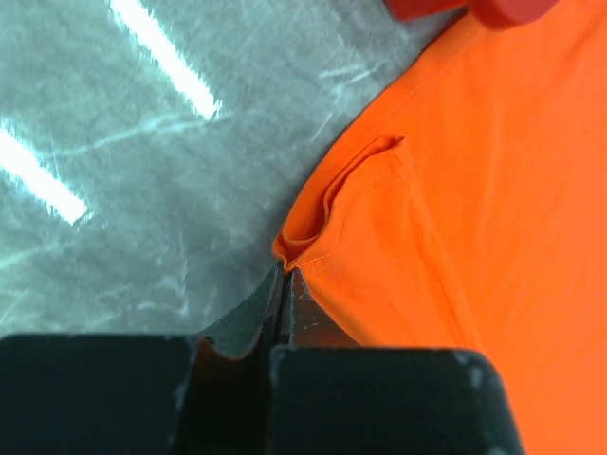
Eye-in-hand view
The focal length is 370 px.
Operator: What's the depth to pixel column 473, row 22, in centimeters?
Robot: 21.1 cm
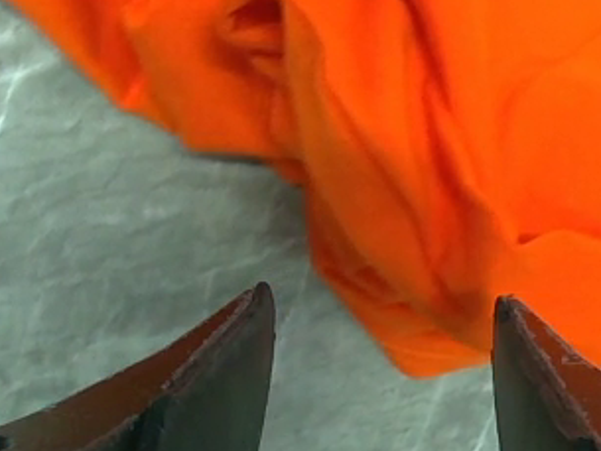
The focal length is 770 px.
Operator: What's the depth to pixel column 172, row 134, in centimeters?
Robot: 24.2 cm
